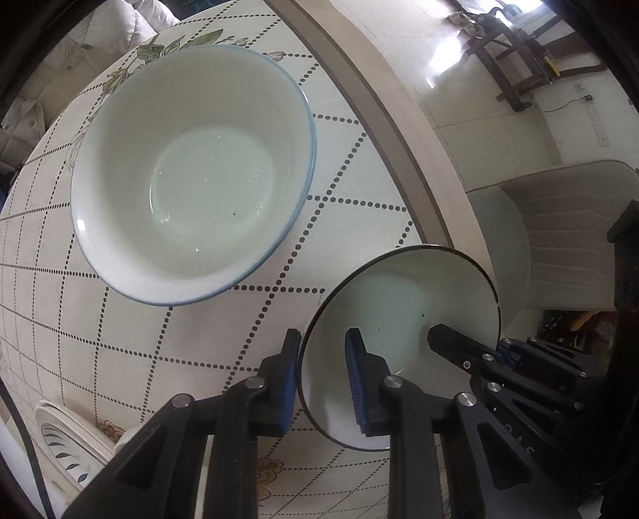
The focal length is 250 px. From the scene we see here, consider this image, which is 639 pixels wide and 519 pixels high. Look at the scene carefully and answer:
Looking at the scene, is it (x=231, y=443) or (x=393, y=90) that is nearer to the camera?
(x=231, y=443)

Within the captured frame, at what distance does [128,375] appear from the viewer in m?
0.136

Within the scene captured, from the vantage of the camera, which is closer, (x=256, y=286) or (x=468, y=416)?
(x=468, y=416)

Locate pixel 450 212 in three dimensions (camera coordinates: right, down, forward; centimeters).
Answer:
(9.4, -4.3, 15.7)

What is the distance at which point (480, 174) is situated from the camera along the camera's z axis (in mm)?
929

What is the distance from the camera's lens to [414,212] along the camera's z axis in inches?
6.01

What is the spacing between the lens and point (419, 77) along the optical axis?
83.2cm

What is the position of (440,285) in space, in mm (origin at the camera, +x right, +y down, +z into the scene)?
(74, 9, 139)

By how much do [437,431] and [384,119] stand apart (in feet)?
0.580

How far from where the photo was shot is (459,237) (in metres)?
0.160

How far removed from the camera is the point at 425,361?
154mm

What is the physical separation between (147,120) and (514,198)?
0.721 m

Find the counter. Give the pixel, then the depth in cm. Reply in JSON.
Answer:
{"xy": [120, 339], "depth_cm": 13.2}

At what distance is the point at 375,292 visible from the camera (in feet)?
0.488

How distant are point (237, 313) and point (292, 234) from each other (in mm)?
59

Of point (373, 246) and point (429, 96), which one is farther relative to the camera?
point (429, 96)

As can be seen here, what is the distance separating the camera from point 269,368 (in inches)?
3.50

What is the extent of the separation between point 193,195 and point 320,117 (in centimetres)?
9.4
